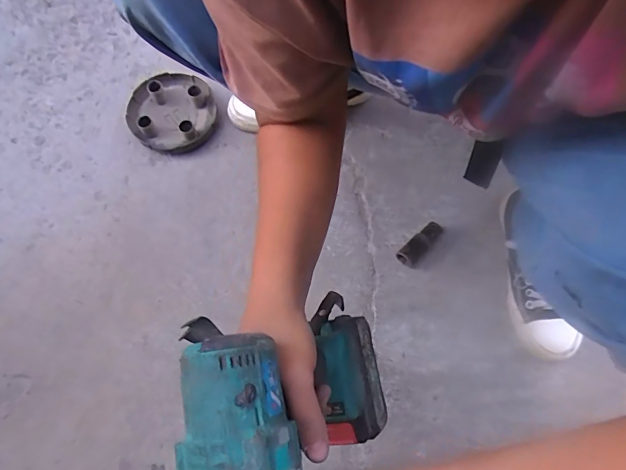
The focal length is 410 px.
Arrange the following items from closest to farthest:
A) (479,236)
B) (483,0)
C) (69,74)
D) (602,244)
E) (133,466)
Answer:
(483,0) → (602,244) → (133,466) → (479,236) → (69,74)

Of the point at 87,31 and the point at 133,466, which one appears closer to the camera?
the point at 133,466

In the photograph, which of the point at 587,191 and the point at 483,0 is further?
the point at 587,191

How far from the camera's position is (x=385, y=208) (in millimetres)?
671

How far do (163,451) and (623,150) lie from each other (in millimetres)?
580

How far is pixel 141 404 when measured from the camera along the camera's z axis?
54.3cm

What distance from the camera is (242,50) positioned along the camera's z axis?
0.320m

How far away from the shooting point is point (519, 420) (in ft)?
1.841

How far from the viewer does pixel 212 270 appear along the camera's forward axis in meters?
0.622

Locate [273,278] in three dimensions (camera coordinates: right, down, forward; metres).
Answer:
(-0.030, 0.033, 0.300)

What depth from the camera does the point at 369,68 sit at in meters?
0.290

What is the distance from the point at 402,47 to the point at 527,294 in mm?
446

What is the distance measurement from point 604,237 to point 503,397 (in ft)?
1.272

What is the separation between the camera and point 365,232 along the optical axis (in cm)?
65.4

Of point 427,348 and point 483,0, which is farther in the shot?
point 427,348

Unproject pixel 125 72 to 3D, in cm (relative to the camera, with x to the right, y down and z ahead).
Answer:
(-34.2, -29.3, 73.5)

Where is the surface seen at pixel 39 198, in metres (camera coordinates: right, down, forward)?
(-0.453, -0.061, 0.651)

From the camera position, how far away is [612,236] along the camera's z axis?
0.854 feet

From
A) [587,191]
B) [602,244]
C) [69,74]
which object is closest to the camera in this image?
[602,244]

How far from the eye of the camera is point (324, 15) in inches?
10.53

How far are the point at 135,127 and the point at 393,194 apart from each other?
0.443 metres

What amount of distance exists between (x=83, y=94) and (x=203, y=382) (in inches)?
27.49

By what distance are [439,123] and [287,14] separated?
19.90 inches
